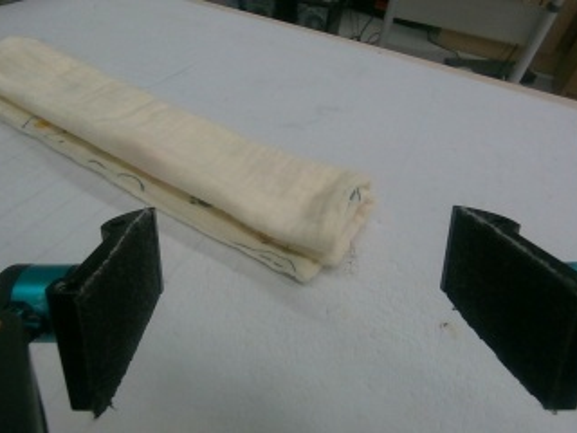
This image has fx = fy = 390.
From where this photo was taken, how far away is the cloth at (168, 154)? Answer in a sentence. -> The image puts the cloth at (168, 154) at a depth of 21.0 cm.
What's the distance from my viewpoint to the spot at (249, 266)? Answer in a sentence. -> The spot at (249, 266) appears at a camera distance of 19.4 cm.
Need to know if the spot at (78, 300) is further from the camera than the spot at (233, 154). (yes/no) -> no
